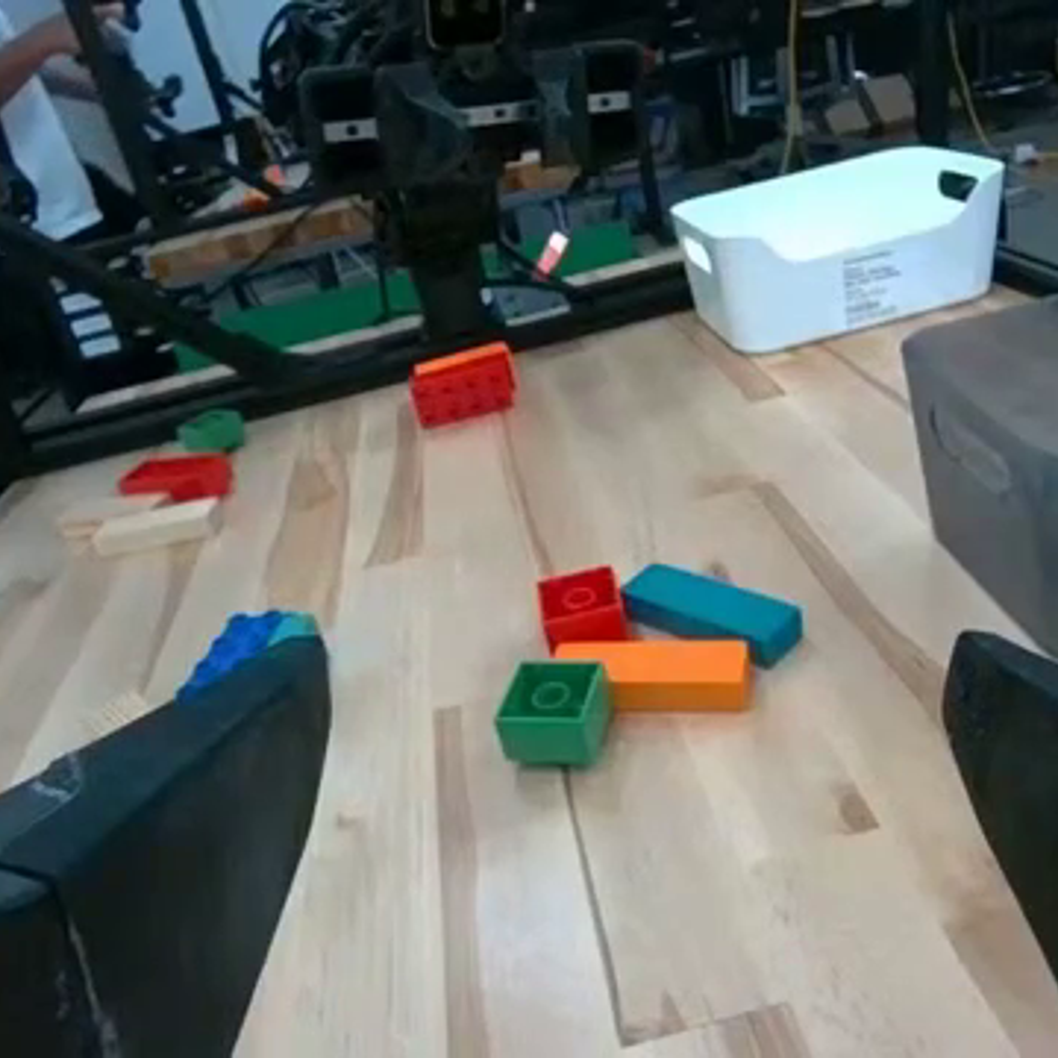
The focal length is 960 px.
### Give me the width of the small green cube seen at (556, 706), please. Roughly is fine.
4 cm

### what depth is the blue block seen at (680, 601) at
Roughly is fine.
38 cm

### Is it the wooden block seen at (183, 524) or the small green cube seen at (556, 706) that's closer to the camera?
the small green cube

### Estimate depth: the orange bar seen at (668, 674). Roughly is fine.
34 cm

